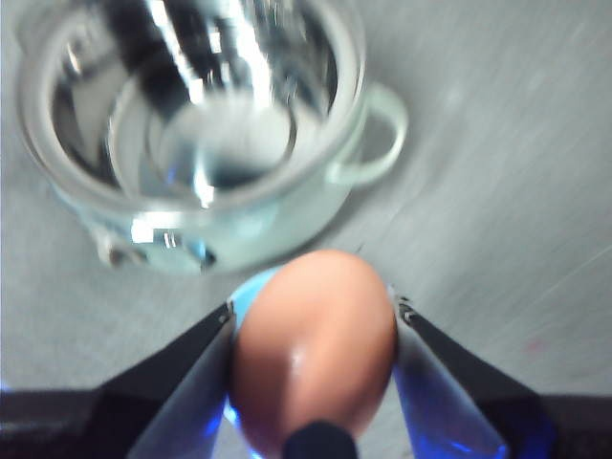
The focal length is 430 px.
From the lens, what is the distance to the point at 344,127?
10.73 inches

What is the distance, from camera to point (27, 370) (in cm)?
35.8

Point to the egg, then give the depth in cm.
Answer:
(314, 344), 10.2 cm

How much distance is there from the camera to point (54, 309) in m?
0.375

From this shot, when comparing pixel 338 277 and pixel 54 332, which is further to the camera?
pixel 54 332

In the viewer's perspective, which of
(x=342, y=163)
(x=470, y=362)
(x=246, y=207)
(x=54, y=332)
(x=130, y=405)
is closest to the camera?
(x=130, y=405)

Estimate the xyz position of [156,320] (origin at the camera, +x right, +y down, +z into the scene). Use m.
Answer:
(-0.134, 0.079, 0.370)

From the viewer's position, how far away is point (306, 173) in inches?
10.41

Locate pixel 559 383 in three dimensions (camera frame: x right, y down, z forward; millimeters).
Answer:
(195, 124, 343)

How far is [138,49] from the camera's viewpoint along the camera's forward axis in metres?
0.361

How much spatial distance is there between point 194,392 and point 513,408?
0.063m

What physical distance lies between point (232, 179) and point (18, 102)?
0.162m

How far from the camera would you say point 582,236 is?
38.1cm

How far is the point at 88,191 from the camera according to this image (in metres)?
0.269

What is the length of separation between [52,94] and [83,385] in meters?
0.228

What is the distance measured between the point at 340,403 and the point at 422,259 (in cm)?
29.6

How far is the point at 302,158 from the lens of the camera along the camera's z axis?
0.268 m

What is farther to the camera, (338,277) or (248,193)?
(248,193)
